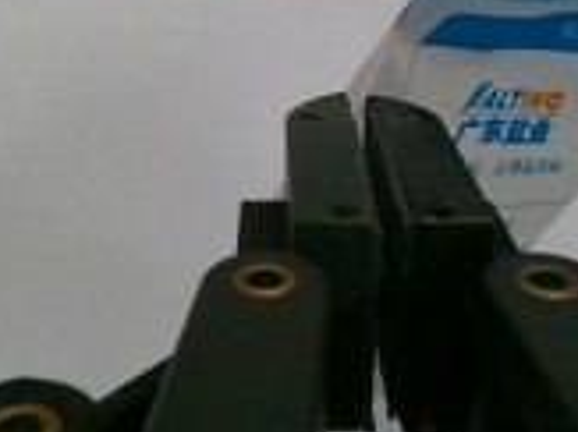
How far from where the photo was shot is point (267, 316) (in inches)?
2.73

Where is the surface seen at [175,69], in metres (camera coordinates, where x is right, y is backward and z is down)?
(-0.042, -0.285, -0.055)

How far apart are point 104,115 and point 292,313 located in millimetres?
210

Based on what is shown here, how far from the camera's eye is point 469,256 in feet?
0.268

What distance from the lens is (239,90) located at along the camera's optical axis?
287mm

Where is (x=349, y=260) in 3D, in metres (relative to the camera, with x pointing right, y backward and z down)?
(0.006, -0.082, 0.005)

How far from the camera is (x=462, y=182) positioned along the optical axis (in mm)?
88

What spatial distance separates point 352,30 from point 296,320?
0.881ft

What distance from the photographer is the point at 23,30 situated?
0.904 feet

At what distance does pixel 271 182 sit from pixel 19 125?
0.087 metres

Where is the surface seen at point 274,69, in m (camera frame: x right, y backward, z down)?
(-0.005, -0.297, -0.058)

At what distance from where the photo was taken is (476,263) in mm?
82

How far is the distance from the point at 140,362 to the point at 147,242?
0.130ft

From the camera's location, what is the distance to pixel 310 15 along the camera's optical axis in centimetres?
31.9

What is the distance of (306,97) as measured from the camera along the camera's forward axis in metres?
0.295

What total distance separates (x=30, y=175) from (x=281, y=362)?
0.662ft

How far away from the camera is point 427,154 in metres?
0.096
